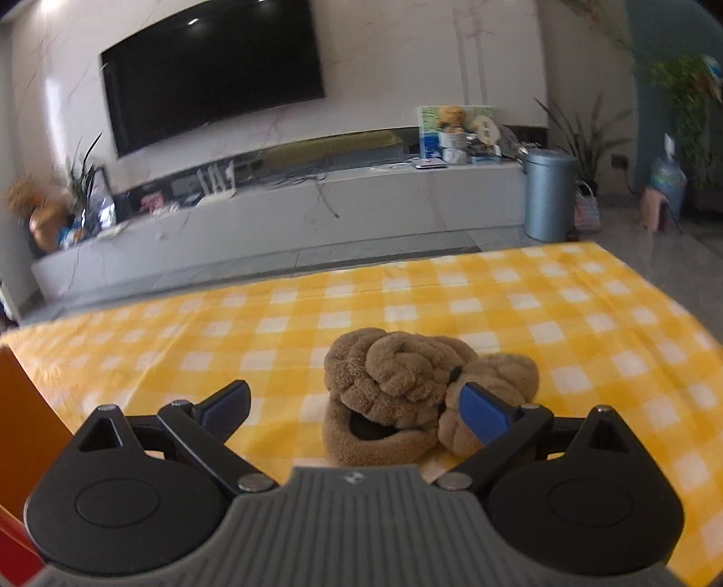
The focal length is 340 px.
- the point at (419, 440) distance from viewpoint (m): 0.170
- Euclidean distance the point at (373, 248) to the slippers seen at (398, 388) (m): 1.288
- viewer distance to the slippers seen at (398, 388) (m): 0.165
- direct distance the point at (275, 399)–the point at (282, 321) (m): 0.099
